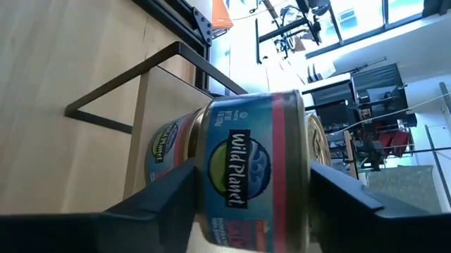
Operator: Please compute the straight-line distance between the blue-and-red tin at (x=257, y=169) and pixel (x=91, y=112). In feet, please.
Robot: Straight line: 0.9 ft.
Operator: Please compute the straight-line distance between pixel (x=277, y=76) and pixel (x=258, y=53). In feet, please.
Robot: Straight line: 2.2 ft.
Operator: Please compute the straight-line distance between pixel (x=438, y=102) and pixel (x=438, y=159). In feet, please.
Robot: Straight line: 3.1 ft.
